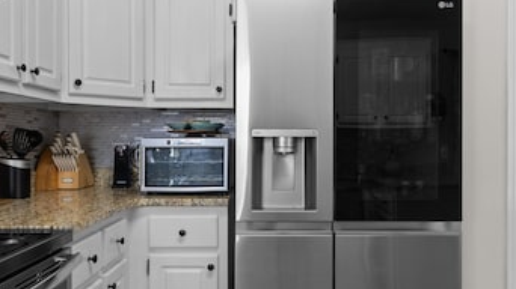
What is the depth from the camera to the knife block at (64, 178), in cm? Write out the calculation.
Edge pixels: (34, 170), (94, 170)
Physical size parallel to the image plane ≈ 33.6 cm
Apparent size = 94 − 34 = 60 px
Focal length ≈ 570 px
Distance = focal length × physical size / apparent size = 570 × 33.6 / 60 = 319.2 cm
